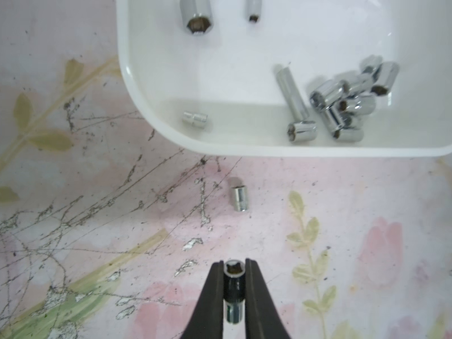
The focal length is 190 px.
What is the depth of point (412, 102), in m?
0.180
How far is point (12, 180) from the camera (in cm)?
14.1
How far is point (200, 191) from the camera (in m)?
0.165
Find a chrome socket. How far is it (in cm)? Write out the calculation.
Location: (196, 12)
Opposite edges: (182, 18), (211, 14)
Span in the image = sqrt((211 - 182)^2 + (18 - 14)^2) = 29 px
Real span ≈ 2.3 cm
Depth = focal length * real span / span in the image = 190 * 2.3 / 29 = 15.1 cm
